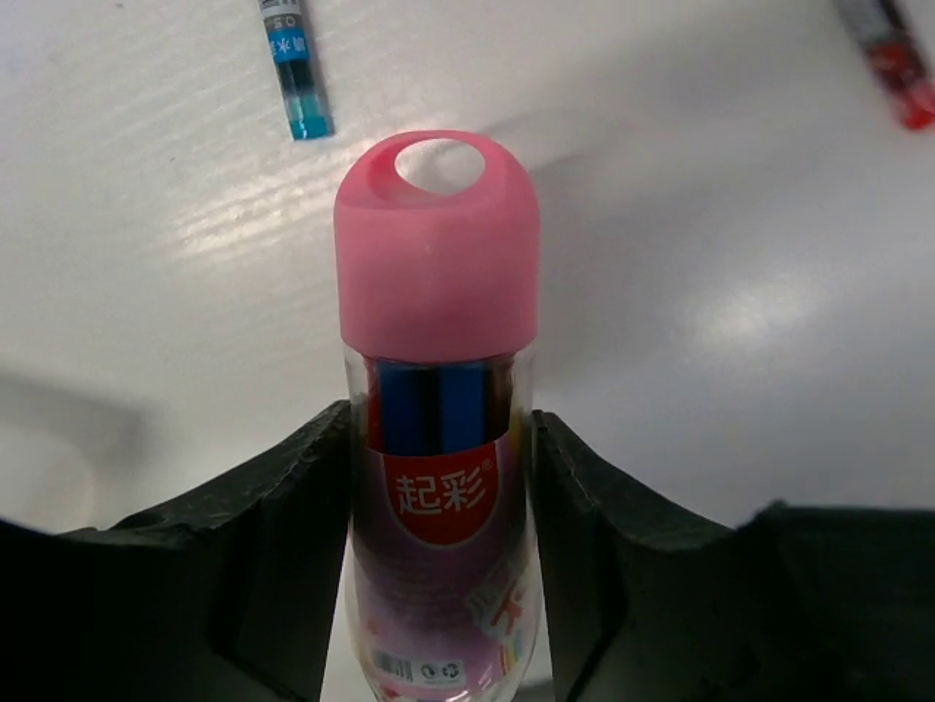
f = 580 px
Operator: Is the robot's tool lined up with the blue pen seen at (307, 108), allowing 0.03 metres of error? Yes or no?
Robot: No.
